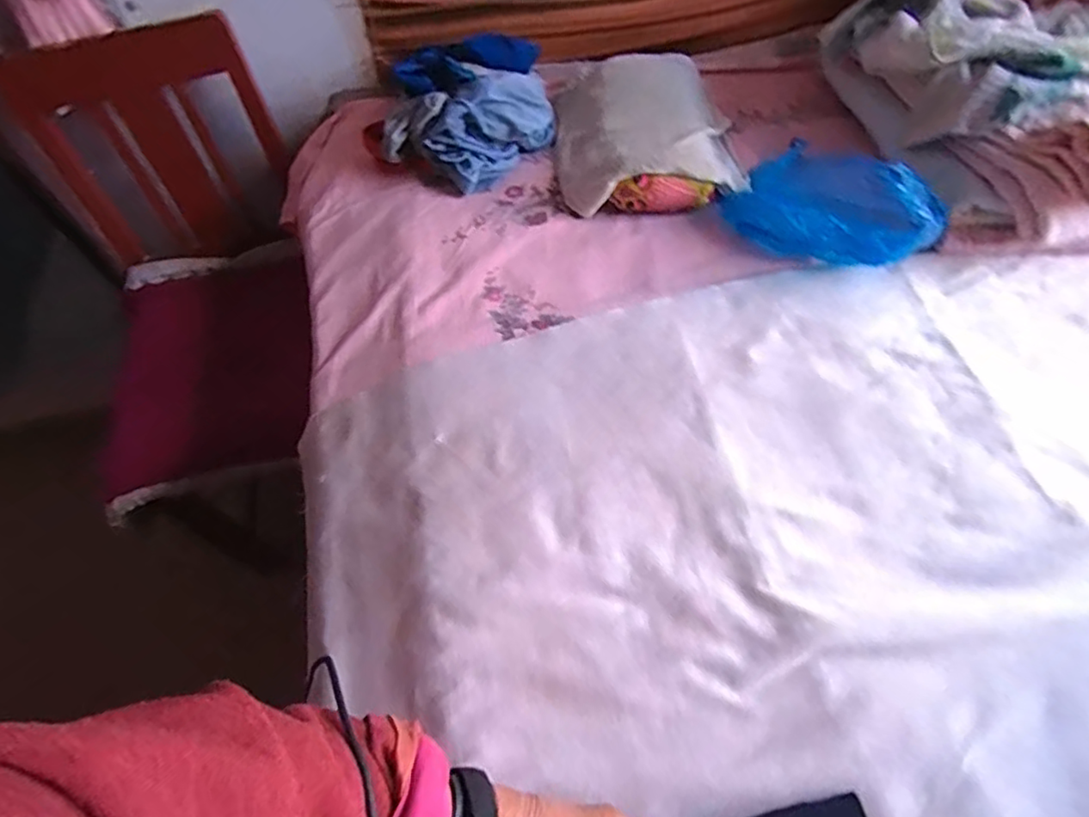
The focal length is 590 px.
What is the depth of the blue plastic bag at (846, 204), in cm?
78.2
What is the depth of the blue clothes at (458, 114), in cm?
89.6
